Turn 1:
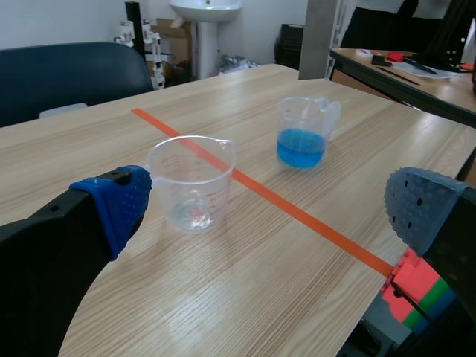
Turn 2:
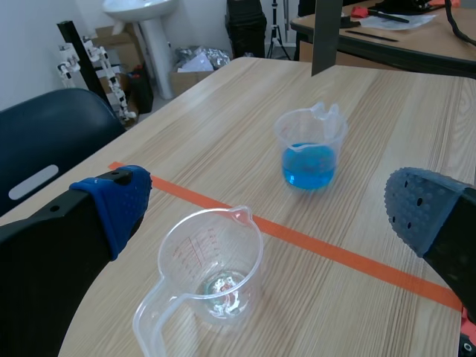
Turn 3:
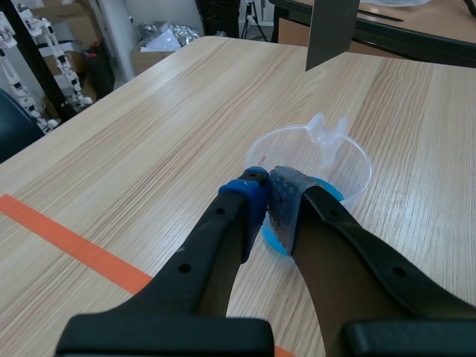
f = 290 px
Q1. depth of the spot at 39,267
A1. 27.1 centimetres.

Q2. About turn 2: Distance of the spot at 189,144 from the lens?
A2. Estimated at 54.2 centimetres.

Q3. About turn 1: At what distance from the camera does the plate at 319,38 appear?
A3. Somewhere near 35.1 centimetres.

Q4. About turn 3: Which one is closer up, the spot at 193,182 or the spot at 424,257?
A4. The spot at 424,257.

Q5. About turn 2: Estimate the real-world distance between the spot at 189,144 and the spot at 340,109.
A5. Somewhere around 30.3 centimetres.

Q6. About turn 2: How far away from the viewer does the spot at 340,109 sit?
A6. Its depth is about 57.3 centimetres.

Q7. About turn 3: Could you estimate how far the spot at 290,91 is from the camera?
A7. 46.8 centimetres from the camera.

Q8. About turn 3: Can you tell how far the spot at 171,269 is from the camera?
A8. The spot at 171,269 sits about 6.5 centimetres away.

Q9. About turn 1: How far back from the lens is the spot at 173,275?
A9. The depth is 29.1 centimetres.

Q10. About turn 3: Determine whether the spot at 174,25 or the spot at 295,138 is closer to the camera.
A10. Closer: the spot at 295,138

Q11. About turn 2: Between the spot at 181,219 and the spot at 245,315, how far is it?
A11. Best guess: 16.5 centimetres.

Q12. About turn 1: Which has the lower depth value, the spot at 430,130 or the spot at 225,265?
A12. That's the spot at 225,265.

